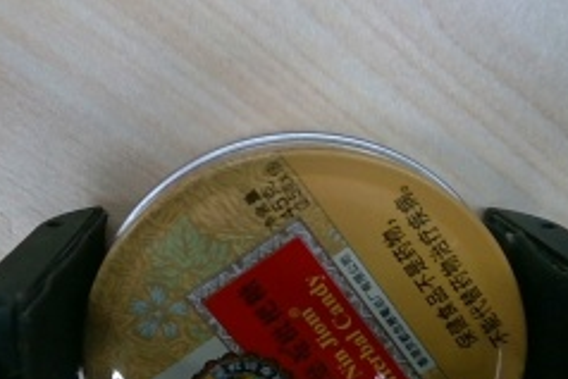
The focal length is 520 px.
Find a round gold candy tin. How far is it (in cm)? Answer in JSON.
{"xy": [306, 346], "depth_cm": 8.0}
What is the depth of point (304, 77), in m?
0.094
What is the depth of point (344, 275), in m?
0.068
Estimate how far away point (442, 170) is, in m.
0.098
